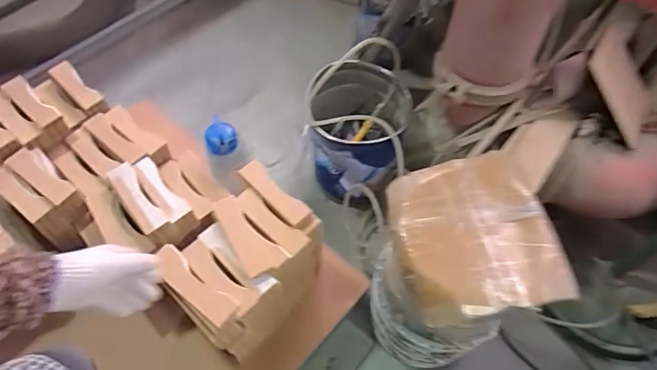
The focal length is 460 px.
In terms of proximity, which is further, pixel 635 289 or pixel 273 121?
pixel 273 121

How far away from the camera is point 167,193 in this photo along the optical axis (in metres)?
1.019

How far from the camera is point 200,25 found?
1.935m

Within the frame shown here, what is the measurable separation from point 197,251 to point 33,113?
20.43 inches

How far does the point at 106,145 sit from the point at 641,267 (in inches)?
56.56

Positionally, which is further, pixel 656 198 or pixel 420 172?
pixel 656 198

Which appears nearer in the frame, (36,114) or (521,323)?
(36,114)

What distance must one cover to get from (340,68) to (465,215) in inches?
26.93

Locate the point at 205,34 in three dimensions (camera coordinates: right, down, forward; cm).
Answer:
(-52.4, -64.1, 194.3)

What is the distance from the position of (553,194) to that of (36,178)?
1.232 metres

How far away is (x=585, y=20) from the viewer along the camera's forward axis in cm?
132.8

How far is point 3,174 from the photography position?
999 millimetres

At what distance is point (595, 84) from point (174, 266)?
99.3 centimetres

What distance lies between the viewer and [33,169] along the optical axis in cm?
99.8

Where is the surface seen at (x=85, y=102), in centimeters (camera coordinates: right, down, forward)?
(-59.8, -20.5, 112.6)

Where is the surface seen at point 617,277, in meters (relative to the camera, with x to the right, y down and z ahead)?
(0.792, 0.253, 1.256)

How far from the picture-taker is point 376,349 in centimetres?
120.5

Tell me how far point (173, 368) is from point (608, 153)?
45.20 inches

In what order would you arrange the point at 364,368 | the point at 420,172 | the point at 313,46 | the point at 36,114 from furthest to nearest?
the point at 313,46, the point at 364,368, the point at 36,114, the point at 420,172

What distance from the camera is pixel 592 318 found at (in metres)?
1.145

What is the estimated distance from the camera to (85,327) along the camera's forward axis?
1078 millimetres

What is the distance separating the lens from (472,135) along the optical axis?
1184 millimetres

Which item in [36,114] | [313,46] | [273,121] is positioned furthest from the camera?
[313,46]
